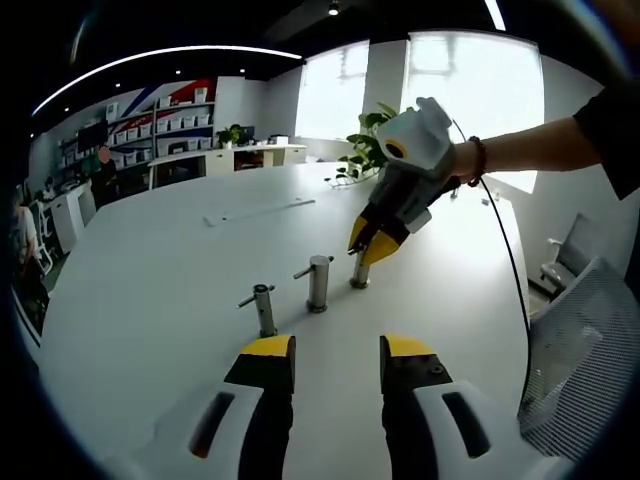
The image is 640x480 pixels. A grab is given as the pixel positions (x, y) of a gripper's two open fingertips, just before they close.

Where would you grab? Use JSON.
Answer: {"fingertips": [[300, 270], [329, 303]]}

